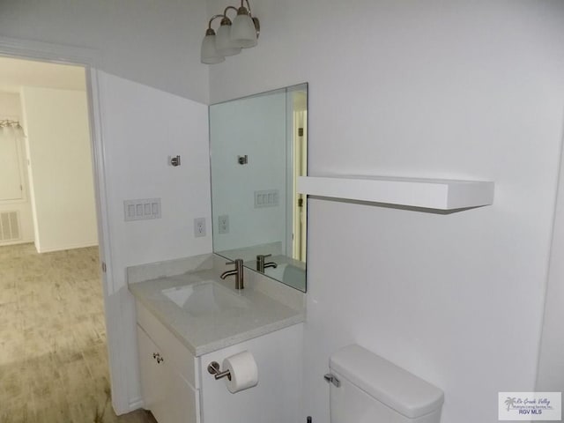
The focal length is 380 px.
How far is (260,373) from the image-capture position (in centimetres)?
169

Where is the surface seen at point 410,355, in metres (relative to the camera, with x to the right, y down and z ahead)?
(0.45, 0.51, 1.35)

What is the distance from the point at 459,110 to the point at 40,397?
288 centimetres

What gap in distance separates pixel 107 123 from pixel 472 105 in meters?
1.75

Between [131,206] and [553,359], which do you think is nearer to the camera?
[553,359]

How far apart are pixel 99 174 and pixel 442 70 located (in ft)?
5.65

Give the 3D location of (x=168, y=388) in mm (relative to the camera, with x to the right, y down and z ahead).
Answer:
(-543, 848, 1830)

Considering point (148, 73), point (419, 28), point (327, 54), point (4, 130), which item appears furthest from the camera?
point (4, 130)

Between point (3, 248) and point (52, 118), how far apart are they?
7.55ft

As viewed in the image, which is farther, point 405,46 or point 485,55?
point 405,46

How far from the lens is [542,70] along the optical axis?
96 centimetres

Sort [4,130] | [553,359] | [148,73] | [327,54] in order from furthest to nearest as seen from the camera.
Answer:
1. [4,130]
2. [148,73]
3. [327,54]
4. [553,359]

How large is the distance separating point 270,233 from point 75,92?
5.25m

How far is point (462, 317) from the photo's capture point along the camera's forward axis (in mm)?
1184

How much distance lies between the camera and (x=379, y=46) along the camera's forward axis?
4.45 feet

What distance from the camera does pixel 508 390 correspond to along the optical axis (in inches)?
43.0

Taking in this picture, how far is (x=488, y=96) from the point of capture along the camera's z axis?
1069 mm

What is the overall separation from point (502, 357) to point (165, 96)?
6.64 feet

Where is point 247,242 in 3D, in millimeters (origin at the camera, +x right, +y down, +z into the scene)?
(-208, 187, 2281)

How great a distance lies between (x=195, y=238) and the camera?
2.41 metres

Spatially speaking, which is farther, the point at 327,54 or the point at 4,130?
the point at 4,130

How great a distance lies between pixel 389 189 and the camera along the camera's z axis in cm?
113

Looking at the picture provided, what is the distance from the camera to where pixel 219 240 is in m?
2.46
